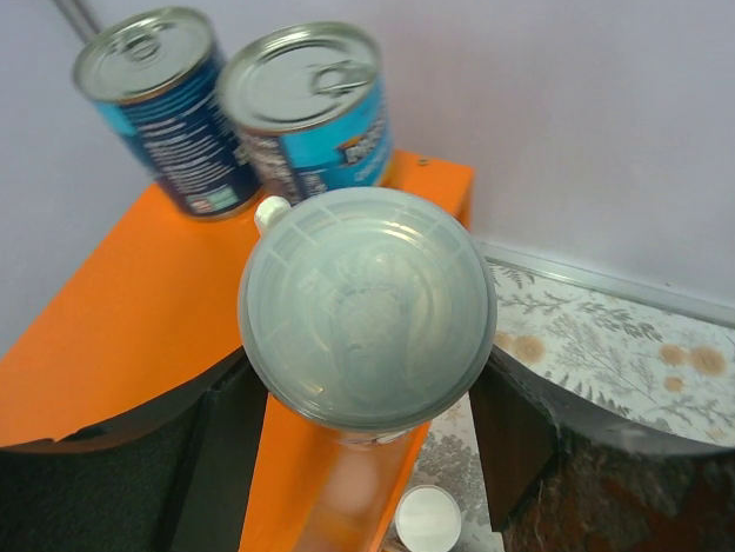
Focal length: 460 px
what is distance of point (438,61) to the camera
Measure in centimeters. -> 47.3 cm
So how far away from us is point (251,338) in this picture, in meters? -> 0.110 m
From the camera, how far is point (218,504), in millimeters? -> 95 mm
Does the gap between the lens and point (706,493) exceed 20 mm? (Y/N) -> Y
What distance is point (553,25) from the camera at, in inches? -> 15.6 in
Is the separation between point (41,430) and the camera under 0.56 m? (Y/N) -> Y
